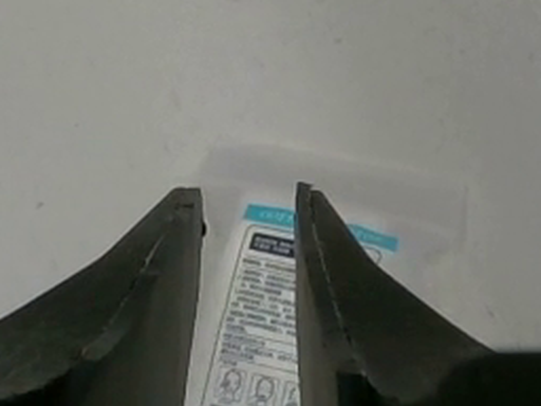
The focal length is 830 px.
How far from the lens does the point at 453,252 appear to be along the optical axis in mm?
358

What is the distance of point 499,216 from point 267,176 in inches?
4.08

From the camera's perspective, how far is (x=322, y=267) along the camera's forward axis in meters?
0.107

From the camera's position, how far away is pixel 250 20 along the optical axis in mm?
401

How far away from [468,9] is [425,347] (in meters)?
0.339

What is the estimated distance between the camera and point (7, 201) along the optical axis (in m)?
0.384

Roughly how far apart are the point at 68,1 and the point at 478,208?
22.6cm

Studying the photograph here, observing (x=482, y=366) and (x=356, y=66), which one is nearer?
(x=482, y=366)

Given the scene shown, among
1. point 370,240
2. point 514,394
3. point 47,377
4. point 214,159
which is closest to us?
point 514,394

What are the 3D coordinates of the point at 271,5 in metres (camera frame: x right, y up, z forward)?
(0.001, 0.098, 0.403)

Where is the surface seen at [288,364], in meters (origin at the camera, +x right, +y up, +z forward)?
(0.007, -0.058, 0.307)

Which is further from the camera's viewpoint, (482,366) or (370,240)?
(370,240)

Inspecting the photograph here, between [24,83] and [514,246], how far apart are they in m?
0.242

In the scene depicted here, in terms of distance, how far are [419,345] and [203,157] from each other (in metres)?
0.305

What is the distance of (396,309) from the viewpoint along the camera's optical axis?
93mm

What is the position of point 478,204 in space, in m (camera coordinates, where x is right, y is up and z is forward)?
(0.091, 0.000, 0.363)

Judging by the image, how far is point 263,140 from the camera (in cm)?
38.2

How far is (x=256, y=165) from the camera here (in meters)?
0.378

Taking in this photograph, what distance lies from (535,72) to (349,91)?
8.7 centimetres

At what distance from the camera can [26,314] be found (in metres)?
0.092

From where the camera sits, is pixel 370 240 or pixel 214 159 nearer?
pixel 370 240

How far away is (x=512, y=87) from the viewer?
0.378 metres

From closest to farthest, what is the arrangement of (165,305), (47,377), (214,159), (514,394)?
(514,394) < (47,377) < (165,305) < (214,159)
